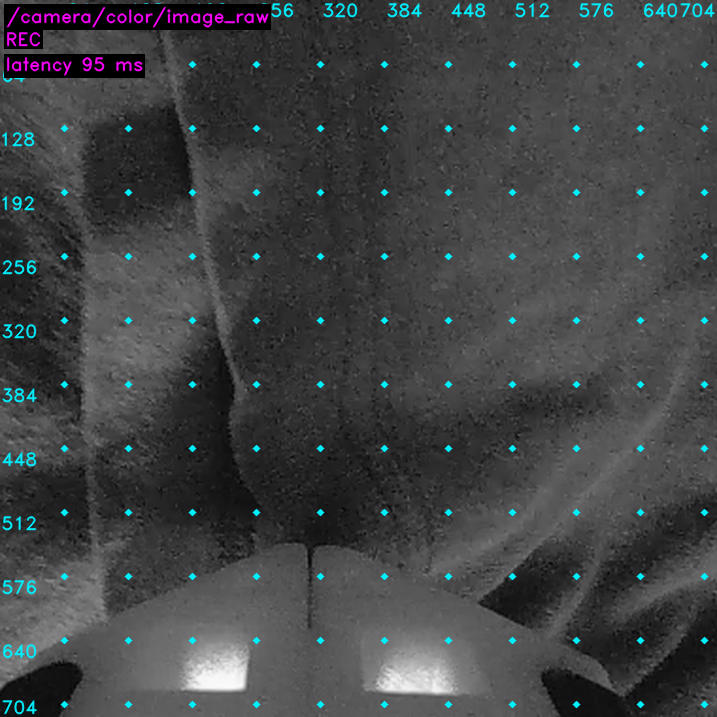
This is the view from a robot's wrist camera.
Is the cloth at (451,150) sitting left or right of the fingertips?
Right.
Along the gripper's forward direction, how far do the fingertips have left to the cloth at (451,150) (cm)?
The cloth at (451,150) is 3.1 cm ahead.
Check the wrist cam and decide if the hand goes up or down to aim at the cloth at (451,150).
In the picture, up.
